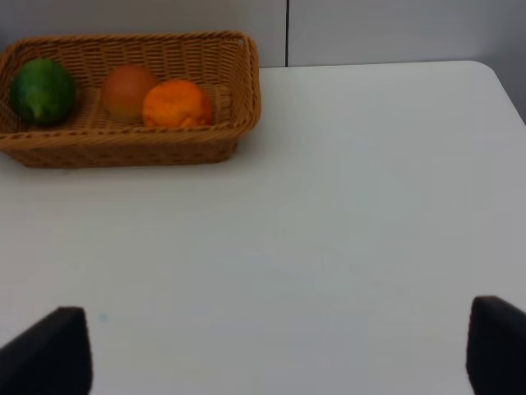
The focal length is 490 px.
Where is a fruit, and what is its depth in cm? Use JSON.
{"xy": [43, 92], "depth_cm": 53.5}
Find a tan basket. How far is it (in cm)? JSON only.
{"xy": [218, 61], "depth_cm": 62.0}
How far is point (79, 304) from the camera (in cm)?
43.0
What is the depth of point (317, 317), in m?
0.415
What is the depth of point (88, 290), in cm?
43.9
